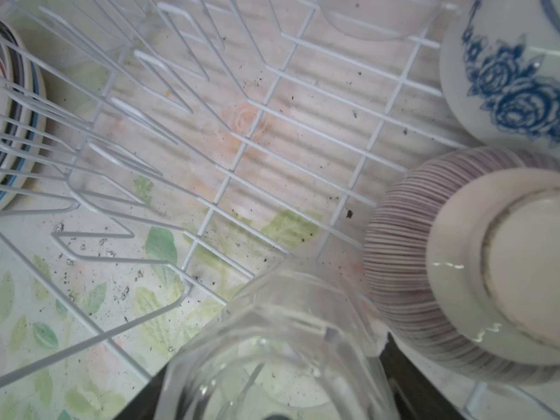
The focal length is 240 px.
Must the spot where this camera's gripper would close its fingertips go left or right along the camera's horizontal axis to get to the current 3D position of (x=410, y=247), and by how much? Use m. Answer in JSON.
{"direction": "right", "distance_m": 0.056}

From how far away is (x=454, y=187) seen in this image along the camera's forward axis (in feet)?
0.323

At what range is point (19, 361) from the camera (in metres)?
0.232

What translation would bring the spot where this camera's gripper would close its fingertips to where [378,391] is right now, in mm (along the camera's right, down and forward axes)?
(24, -11, -33)

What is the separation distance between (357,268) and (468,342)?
0.260ft

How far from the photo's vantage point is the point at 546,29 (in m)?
0.098

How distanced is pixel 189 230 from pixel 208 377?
0.515ft

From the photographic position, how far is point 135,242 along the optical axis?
21.6cm

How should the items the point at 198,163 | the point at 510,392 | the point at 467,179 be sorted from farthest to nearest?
the point at 198,163, the point at 510,392, the point at 467,179

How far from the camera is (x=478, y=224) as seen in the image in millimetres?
83

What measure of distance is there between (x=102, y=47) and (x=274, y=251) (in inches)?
10.59

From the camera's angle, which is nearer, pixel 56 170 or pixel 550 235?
pixel 550 235

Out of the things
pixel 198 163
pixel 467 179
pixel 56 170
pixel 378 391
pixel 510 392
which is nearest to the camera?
pixel 378 391

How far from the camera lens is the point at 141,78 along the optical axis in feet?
0.786

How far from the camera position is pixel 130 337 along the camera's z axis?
20.5 cm

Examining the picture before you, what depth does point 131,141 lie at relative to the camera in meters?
0.233

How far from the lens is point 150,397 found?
0.064 meters

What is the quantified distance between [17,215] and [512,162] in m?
0.402

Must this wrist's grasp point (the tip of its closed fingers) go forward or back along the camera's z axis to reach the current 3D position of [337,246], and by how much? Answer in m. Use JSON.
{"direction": "forward", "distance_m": 0.080}

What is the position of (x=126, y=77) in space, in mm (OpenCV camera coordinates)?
(-151, -122, 245)

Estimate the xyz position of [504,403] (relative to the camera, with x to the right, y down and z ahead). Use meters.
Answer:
(0.138, 0.110, 0.133)

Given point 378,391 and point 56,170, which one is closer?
point 378,391

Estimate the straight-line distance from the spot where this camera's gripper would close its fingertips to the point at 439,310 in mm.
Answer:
66

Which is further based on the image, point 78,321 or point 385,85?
point 78,321

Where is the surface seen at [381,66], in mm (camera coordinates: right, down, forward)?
(78, -102, 182)

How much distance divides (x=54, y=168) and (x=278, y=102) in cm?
24.2

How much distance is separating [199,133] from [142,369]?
0.629ft
